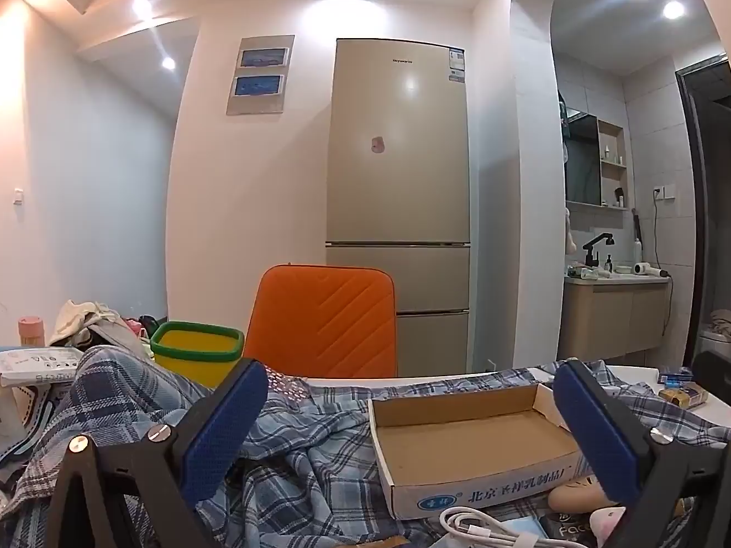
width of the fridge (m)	0.508
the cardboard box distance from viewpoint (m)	0.336
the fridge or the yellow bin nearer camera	yellow bin
